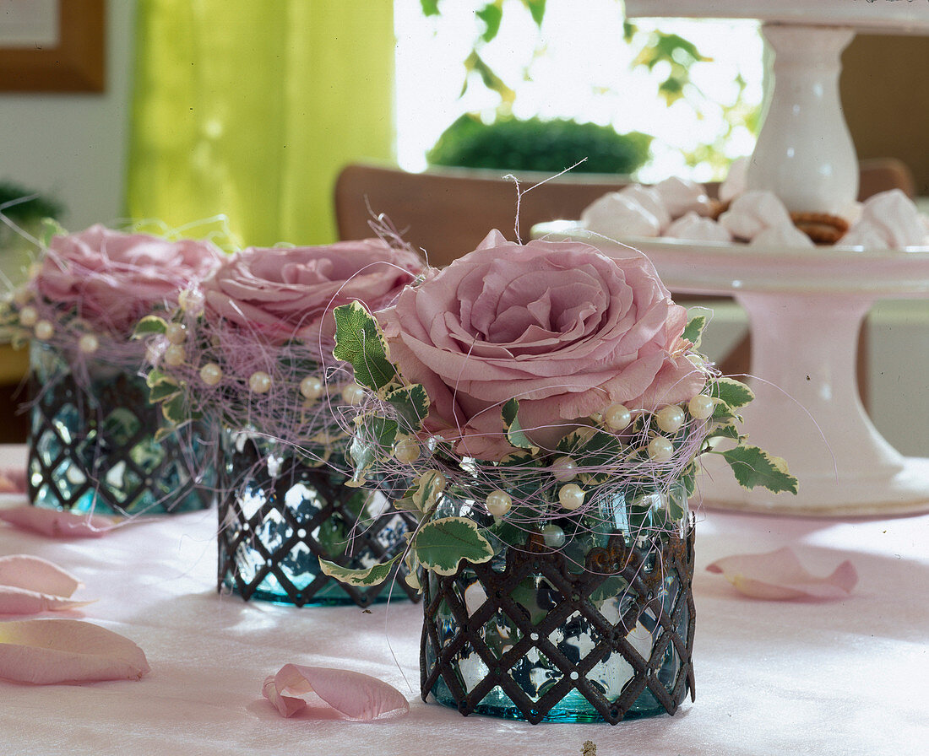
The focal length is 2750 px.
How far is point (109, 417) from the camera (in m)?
1.08
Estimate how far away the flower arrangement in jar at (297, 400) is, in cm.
95.1
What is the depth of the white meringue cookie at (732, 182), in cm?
131.2
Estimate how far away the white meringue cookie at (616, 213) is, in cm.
114.8
